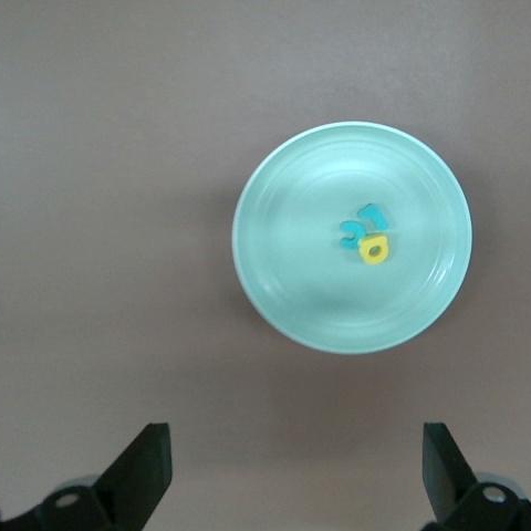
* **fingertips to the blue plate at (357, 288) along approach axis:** 226 millimeters
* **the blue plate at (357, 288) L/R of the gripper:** right
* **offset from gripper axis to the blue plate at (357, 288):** right: 39 millimeters, then up: 27 millimeters
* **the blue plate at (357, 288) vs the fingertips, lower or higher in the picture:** higher
